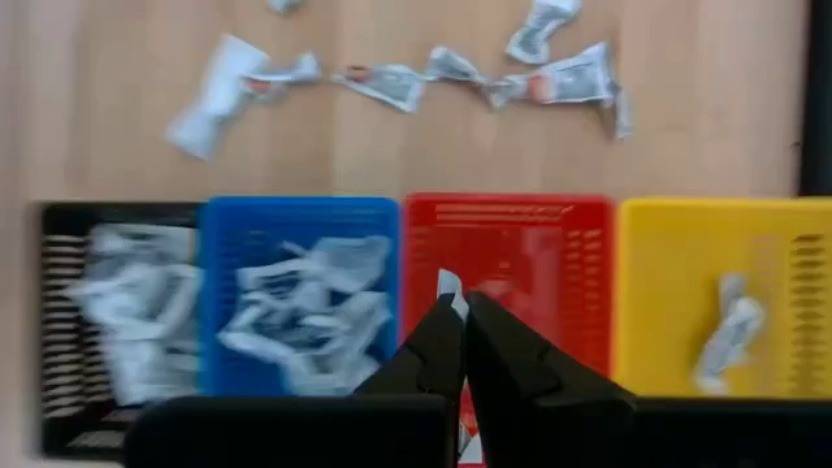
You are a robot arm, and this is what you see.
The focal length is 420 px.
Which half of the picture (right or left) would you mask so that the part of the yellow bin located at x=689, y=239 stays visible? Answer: left
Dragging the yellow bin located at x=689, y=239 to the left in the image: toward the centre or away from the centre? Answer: toward the centre
